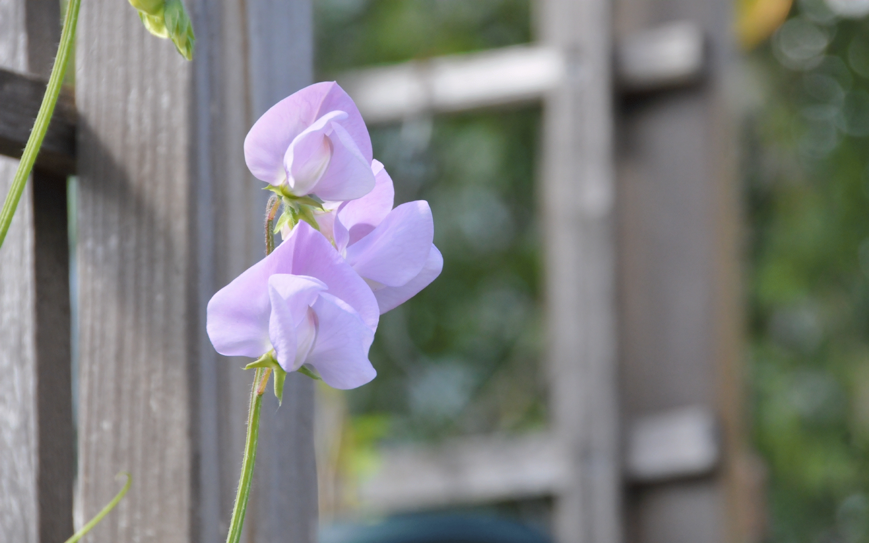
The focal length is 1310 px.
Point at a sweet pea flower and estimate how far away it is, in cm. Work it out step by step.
Location: (300, 311)
Opposite edges: (220, 290), (373, 332)
Size in pixels = sqrt((373 - 220)**2 + (332 - 290)**2) = 159 px
Real size ~ 3.4 cm
Distance from the camera = focal length * real size / size in pixels = 1310 * 3.4 / 159 = 28.0 cm
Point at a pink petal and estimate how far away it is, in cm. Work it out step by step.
Location: (255, 302)
Opposite edges: (206, 328), (345, 262)
Size in pixels = sqrt((345 - 206)**2 + (328 - 262)**2) = 154 px
Real size ~ 3.3 cm
Distance from the camera = focal length * real size / size in pixels = 1310 * 3.3 / 154 = 28.1 cm
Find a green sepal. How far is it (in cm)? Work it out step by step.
Location: (293, 197)
Opposite edges: (264, 187), (322, 205)
Size in pixels = sqrt((322 - 264)**2 + (205 - 187)**2) = 61 px
Real size ~ 1.4 cm
Distance from the camera = focal length * real size / size in pixels = 1310 * 1.4 / 61 = 30.1 cm
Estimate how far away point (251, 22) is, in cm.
42.3
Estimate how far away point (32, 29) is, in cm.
40.1
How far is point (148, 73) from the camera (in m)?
0.406
